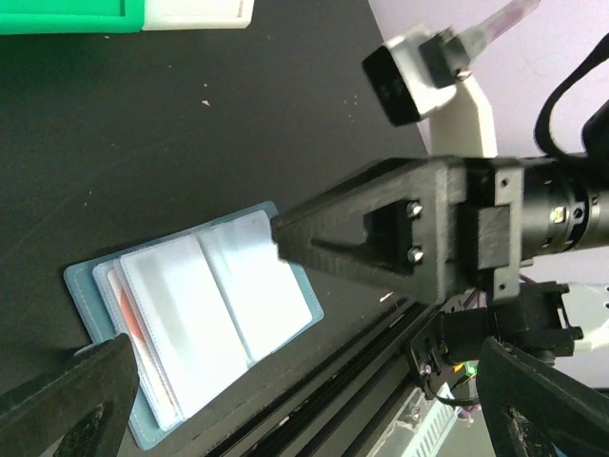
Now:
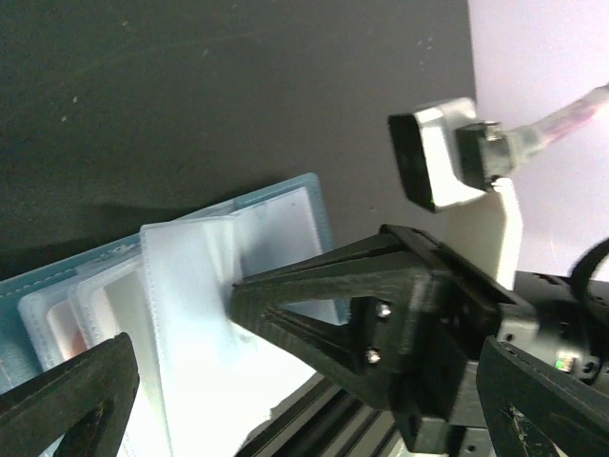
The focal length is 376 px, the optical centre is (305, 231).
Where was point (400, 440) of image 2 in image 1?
[392, 421]
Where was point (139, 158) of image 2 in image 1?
[132, 220]
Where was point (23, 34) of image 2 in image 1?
[59, 164]
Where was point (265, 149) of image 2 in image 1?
[219, 202]
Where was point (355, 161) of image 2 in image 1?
[298, 199]
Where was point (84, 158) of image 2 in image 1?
[99, 224]
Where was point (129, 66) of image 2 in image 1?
[118, 168]
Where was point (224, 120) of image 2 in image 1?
[185, 188]
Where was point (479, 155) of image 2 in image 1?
moved
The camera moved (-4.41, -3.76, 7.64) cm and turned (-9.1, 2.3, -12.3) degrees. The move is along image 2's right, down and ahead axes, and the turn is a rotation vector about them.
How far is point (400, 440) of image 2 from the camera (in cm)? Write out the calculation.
In image 1: (392, 421)
Lens distortion: small
Corrected for the turn = (392, 421) rotated by (9.1, -2.3, 12.3) degrees = (338, 362)
Disparity in y = 362 − 440 = -78 px
Pixels from centre = 362 − 231 = 131 px
Depth = (focal length × move down − pixels from centre × move ahead) / disparity = (376 × (-3.76) − 131 × 7.64) / (-78) = (-1413.76 − 1000.84) / (-78) = -2414.6 / (-78) = 31.0 cm
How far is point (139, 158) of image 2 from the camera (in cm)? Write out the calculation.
In image 1: (132, 220)
Lens distortion: small
Corrected for the turn = (132, 220) rotated by (9.1, -2.3, 12.3) degrees = (122, 119)
Disparity in y = 119 − 158 = -39 px
Pixels from centre = 119 − 231 = -112 px
Depth = (focal length × move down − pixels from centre × move ahead) / disparity = (376 × (-3.76) − (-112) × 7.64) / (-39) = (-1413.76 − (-855.68)) / (-39) = -558.08 / (-39) = 14.3 cm
